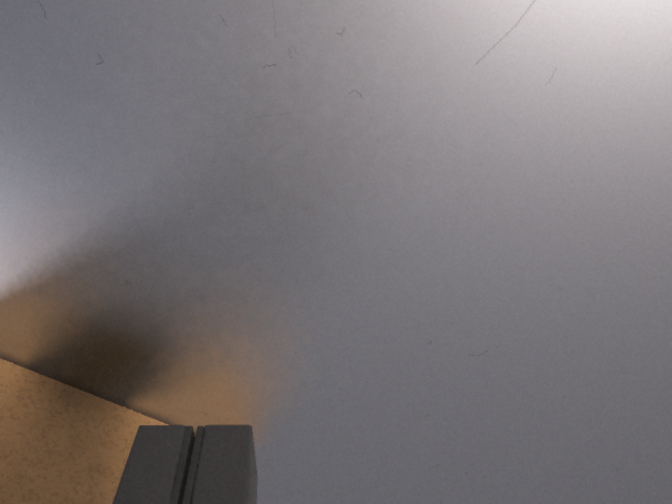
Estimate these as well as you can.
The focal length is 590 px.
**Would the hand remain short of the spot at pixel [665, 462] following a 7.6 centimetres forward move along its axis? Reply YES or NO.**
NO.

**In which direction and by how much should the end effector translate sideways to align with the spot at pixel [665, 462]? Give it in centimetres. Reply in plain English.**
14.0 centimetres to the right, roughly.

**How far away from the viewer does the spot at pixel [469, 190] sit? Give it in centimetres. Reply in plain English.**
Around 15.4 centimetres.

